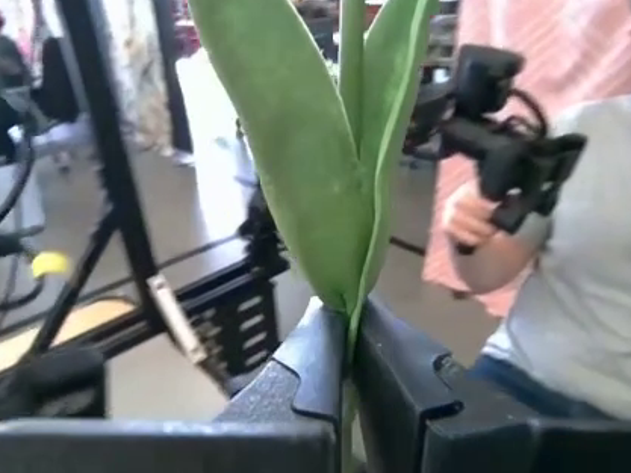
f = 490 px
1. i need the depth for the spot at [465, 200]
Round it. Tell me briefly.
Around 2 feet.
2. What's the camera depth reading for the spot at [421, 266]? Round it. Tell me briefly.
Estimated at 8 feet.
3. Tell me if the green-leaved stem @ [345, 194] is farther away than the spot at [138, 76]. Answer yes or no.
no
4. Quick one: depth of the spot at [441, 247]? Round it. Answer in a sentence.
It's 8 feet away.
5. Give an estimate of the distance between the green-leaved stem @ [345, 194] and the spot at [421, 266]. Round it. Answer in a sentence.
It's about 8 feet.
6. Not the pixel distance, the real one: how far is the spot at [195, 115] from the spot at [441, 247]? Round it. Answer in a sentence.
The distance is about 9 feet.
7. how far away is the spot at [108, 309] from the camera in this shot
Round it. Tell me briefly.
Approximately 3 feet.
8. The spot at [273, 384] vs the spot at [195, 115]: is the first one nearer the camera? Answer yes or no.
yes
